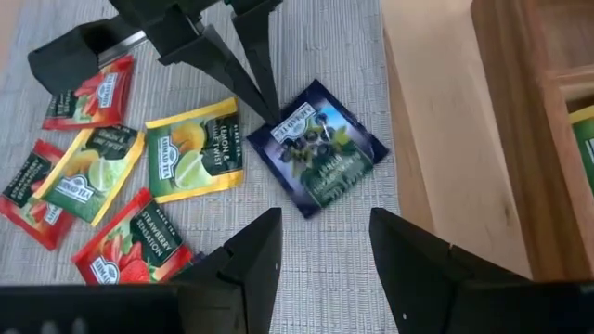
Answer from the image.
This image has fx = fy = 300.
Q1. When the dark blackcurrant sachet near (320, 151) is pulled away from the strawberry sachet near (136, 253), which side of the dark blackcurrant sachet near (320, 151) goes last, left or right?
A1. Left.

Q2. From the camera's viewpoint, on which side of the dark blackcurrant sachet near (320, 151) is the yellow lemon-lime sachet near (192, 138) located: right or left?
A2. Left.

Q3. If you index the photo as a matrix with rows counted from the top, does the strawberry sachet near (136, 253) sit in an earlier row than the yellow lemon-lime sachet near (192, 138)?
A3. No.

